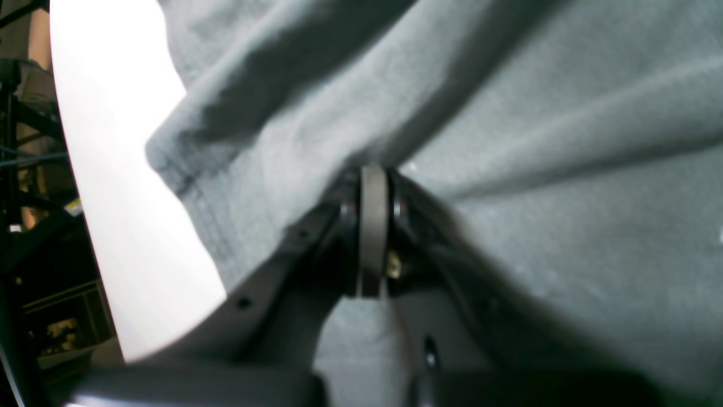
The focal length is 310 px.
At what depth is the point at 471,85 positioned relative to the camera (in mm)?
104

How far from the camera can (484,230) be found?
0.108m

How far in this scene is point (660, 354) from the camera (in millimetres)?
88

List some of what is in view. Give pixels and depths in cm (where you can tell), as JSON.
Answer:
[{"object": "shirt", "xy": [509, 112], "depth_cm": 10.1}, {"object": "table", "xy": [112, 169]}]

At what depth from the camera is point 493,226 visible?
10.6 centimetres

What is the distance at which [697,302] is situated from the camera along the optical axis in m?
0.084

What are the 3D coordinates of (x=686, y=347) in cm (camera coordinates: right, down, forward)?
(9.1, 4.0, 8.6)

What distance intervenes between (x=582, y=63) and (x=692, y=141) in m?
0.036

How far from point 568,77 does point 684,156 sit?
0.125 ft

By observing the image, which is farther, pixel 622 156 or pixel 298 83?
pixel 298 83

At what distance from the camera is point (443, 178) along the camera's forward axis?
4.35 inches

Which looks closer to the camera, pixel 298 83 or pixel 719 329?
pixel 719 329

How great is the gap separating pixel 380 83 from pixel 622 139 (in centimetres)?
7.8

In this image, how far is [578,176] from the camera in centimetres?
9.3

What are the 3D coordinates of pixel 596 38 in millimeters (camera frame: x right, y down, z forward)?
(67, -50, 89)

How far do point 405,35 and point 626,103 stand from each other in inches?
2.82

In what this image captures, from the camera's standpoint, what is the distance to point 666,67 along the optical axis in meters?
0.082
